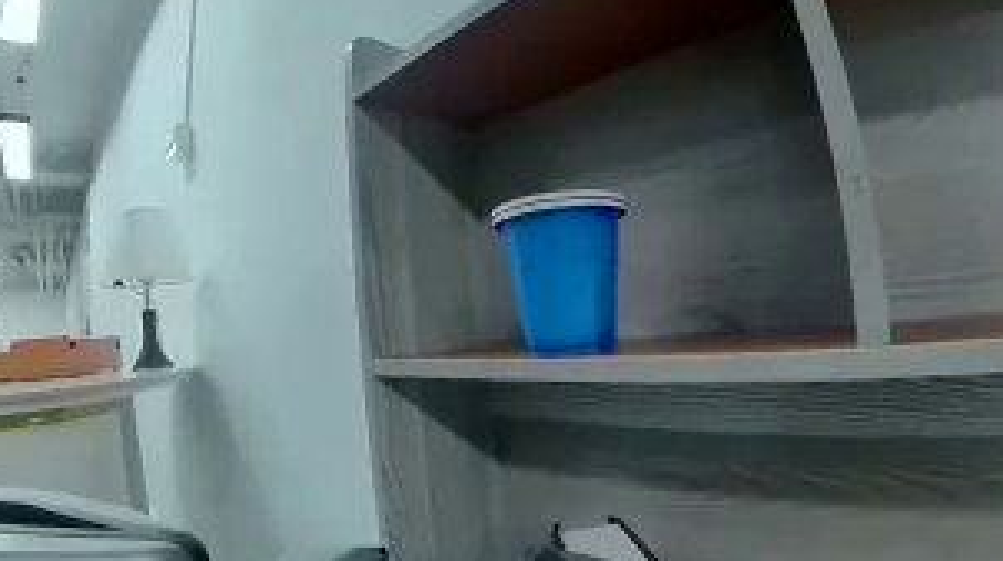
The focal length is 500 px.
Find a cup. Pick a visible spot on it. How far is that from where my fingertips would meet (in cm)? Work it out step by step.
Where the fingertips would meet: pixel (430, 555), depth ≈ 10.7 cm
Cup: pixel (559, 267), depth ≈ 25.2 cm
Ahead = object depth − fingertip depth = 25.2 − 10.7 = 14.5 cm
Right of the fingertips ≈ 5.7 cm
Down from the fingertips ≈ -8.0 cm
Straight-line distance = √(ahead² + right² + down²) = √(14.5² + 5.7² + (-8.0)²) = 17.5 cm
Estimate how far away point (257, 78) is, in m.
0.853
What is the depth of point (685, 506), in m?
0.326
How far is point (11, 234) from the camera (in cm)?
394.4
